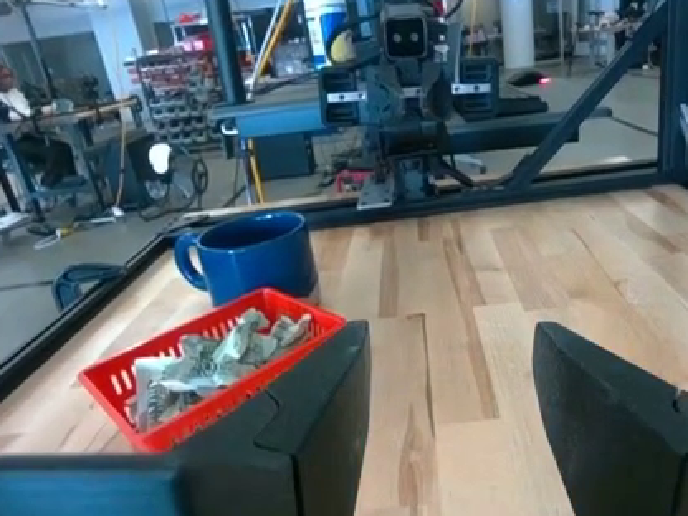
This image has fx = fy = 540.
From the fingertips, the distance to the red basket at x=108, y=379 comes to 33 centimeters.
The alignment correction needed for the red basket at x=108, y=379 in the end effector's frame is 21 centimeters left and 15 centimeters down.
